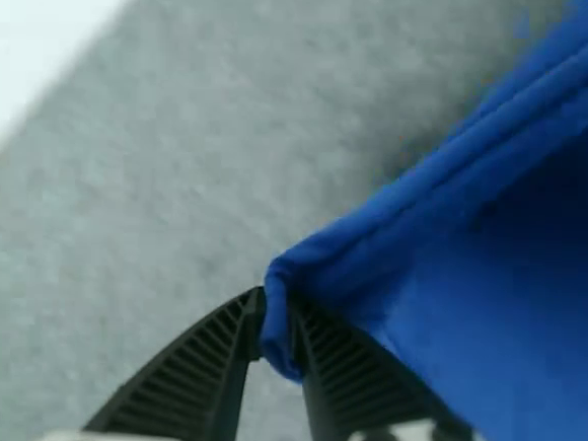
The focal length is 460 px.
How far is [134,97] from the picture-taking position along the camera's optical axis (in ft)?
0.923

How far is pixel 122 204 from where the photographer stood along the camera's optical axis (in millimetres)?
278

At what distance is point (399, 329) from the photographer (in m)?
0.171

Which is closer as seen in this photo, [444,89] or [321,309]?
[321,309]

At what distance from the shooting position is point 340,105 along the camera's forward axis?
0.686ft

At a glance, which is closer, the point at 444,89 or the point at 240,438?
the point at 444,89

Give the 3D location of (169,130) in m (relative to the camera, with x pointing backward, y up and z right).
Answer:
(-0.263, 0.052, -0.071)

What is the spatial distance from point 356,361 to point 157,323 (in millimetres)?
182

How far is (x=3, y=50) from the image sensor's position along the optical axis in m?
0.297

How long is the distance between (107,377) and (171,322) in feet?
0.198

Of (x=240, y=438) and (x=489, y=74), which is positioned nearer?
(x=489, y=74)

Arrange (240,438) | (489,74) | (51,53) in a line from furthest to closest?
1. (51,53)
2. (240,438)
3. (489,74)

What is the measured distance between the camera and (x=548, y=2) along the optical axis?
0.554ft

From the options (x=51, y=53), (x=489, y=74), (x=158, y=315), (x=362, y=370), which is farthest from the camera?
(x=51, y=53)

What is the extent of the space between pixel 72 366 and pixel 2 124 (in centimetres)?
19.3

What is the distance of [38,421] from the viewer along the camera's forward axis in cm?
30.1

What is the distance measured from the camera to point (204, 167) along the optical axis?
24.7 cm

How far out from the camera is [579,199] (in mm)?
145

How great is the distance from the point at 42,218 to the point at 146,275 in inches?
4.32

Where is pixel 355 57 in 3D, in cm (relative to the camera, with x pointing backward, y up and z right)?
(-20.7, 7.4, 2.8)

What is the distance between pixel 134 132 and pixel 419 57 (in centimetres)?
17.3

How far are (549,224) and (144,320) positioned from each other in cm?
20.9

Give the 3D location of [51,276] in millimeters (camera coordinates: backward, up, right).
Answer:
(-307, -37, -161)
